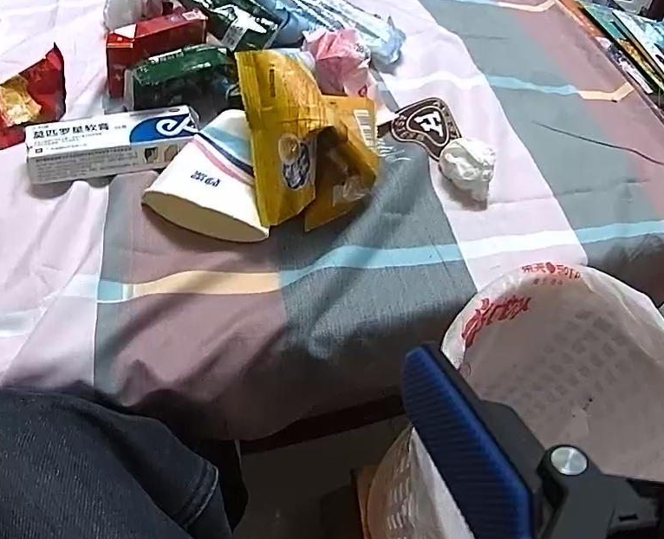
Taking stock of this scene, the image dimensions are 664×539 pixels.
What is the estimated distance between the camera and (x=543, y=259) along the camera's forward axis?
16.85 inches

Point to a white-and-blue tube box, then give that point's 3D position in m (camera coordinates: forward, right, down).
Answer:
(110,146), at (0.359, -0.161, -0.090)

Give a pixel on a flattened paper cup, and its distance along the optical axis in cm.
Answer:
(205, 193), 34.6 cm

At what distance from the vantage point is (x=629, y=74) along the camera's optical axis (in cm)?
63.6

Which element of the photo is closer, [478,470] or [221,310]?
[478,470]

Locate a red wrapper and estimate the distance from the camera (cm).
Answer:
(32,87), 37.4 cm

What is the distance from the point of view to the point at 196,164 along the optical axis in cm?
35.5

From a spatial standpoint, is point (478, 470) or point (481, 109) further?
point (481, 109)

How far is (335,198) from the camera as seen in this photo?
374mm

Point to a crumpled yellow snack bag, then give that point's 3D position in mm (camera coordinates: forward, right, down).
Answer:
(305, 141), at (325, -15, -79)

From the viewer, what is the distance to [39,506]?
0.186 meters

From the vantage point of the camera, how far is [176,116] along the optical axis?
0.398 meters

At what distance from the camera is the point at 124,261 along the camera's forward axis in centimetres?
33.3

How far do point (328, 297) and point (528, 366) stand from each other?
256 mm

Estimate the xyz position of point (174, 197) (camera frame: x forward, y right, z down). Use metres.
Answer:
(0.343, -0.105, -0.048)

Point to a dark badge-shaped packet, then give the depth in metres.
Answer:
(426,124), 0.471 metres

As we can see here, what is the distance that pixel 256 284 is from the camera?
354 millimetres

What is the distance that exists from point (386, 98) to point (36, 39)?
1.201ft

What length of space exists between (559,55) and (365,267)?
1.599ft

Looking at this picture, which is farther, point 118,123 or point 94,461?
point 118,123

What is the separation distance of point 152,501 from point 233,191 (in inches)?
8.13

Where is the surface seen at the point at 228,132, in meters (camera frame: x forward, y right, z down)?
(0.371, -0.073, -0.099)

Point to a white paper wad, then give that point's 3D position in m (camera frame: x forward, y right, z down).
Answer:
(467,163), at (0.430, 0.116, -0.083)
